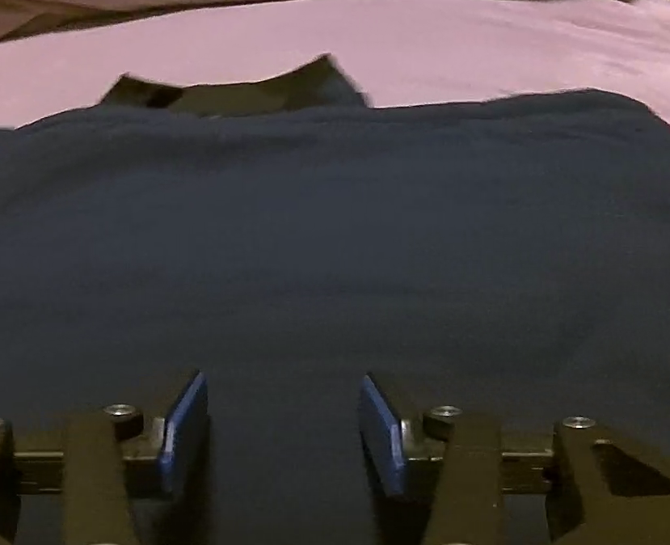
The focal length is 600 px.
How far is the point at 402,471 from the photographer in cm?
9.5

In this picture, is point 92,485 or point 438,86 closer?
point 92,485

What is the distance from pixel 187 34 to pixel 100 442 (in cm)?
61.6

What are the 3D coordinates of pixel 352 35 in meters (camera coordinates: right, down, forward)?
(0.020, -0.233, 0.565)

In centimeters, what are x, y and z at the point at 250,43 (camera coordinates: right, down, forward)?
(-8.2, -23.0, 57.1)

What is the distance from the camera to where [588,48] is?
20.23 inches

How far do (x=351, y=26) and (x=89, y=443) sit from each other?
0.577 metres

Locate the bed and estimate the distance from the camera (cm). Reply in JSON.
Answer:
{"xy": [557, 50], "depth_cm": 51.0}

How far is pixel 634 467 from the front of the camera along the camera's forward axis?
0.260 feet

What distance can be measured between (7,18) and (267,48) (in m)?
0.421

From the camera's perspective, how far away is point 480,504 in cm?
7.1

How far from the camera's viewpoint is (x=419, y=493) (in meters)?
0.095

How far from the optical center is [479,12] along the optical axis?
0.596 m

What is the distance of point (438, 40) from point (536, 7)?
161mm

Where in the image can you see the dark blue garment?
(242, 244)

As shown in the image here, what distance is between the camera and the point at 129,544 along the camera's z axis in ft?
0.197

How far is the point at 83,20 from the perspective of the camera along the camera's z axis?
70.5 cm
